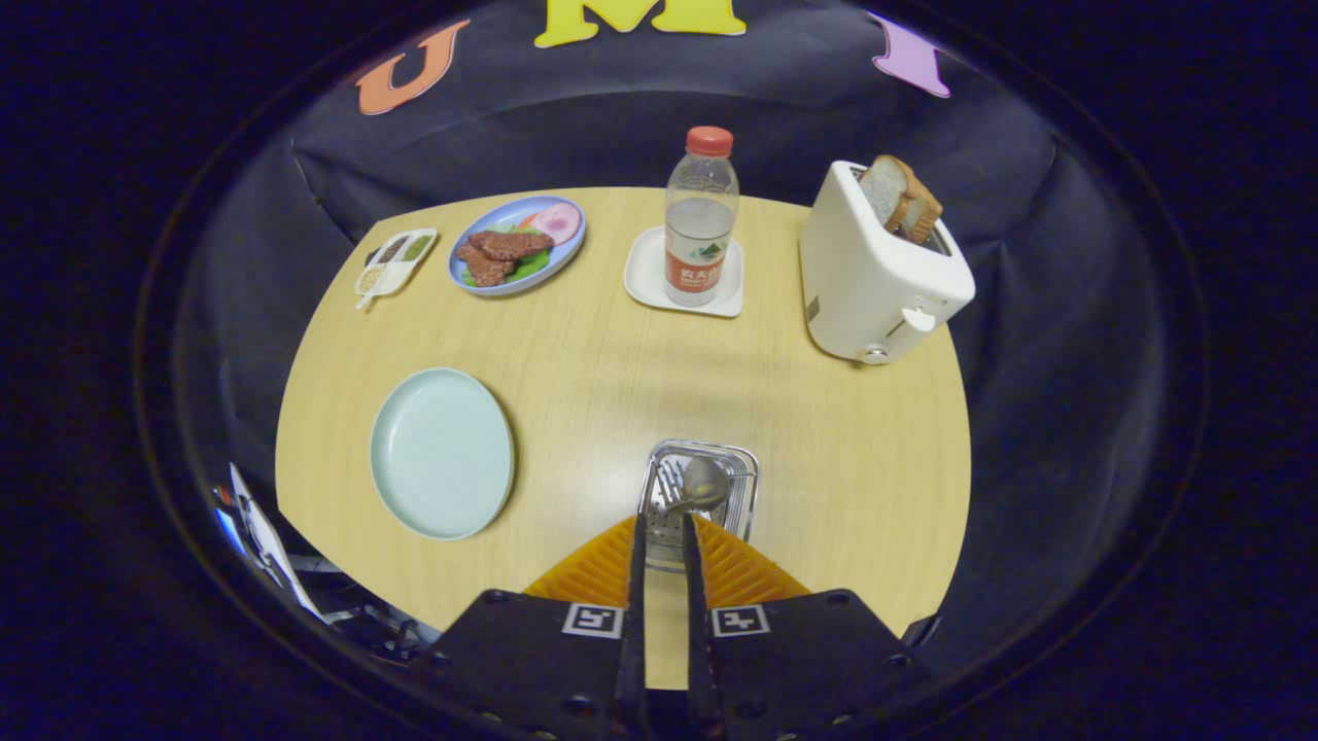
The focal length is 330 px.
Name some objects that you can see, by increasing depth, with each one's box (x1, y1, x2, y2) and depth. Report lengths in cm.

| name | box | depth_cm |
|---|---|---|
| bread slice | [859, 154, 942, 244] | 20.1 |
| clear plastic bottle | [665, 126, 739, 307] | 21.1 |
| white toaster | [799, 161, 975, 364] | 23.0 |
| metal wire basket | [637, 439, 759, 572] | 26.7 |
| metal tongs | [656, 457, 738, 515] | 27.4 |
| light blue plate | [370, 368, 514, 540] | 29.4 |
| brown cooked meat | [456, 240, 515, 287] | 35.7 |
| brown cooked meat | [469, 231, 553, 260] | 36.4 |
| white square tray | [623, 226, 743, 317] | 38.2 |
| light blue plate | [448, 196, 587, 295] | 41.5 |

